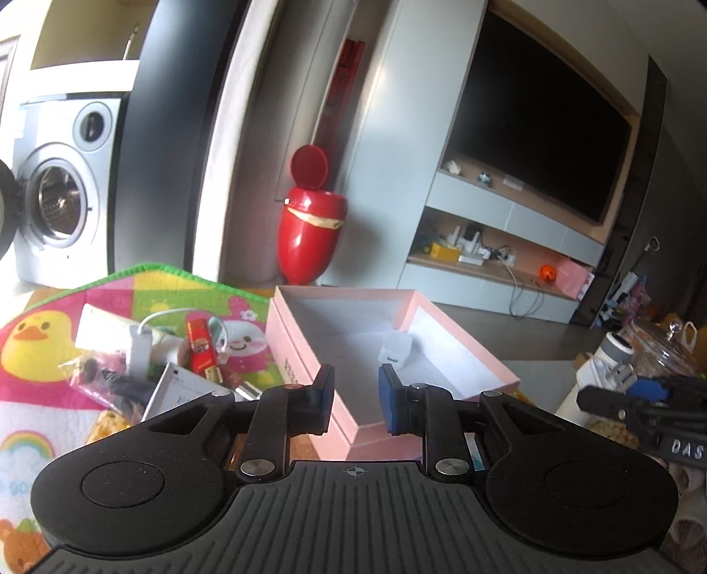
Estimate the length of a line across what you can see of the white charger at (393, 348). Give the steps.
Actual span ≈ 3.7 cm
Opposite edges: (381, 344), (410, 354)
Apparent span = √((410 − 381)² + (354 − 344)²) = 31 px
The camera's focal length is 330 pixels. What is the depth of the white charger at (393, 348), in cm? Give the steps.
Depth = focal length × actual span ÷ apparent span = 330 × 3.7 ÷ 31 = 39.4 cm
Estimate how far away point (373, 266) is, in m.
1.792
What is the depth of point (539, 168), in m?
1.772
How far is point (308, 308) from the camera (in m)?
0.367
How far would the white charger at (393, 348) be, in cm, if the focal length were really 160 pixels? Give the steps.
Depth = focal length × actual span ÷ apparent span = 160 × 3.7 ÷ 31 = 19.1 cm
